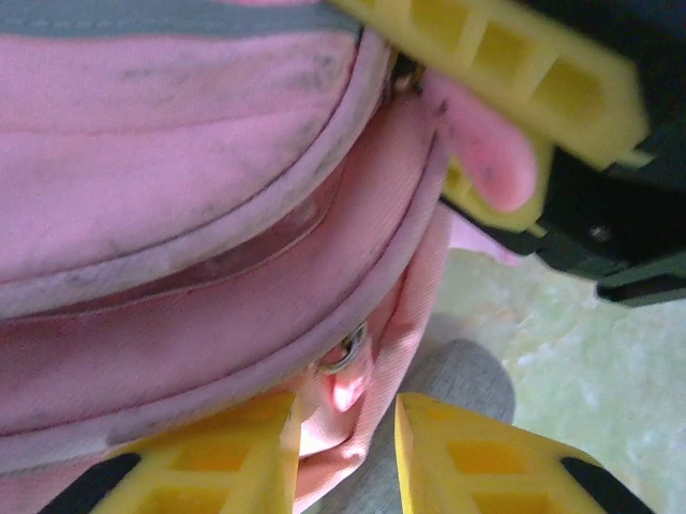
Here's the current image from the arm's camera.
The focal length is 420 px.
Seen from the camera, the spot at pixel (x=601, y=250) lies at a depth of three inches.
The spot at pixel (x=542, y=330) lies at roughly twelve inches from the camera.
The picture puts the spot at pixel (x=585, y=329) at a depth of thirteen inches.
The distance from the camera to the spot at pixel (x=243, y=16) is three inches.
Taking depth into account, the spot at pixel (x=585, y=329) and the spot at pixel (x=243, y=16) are thirteen inches apart.
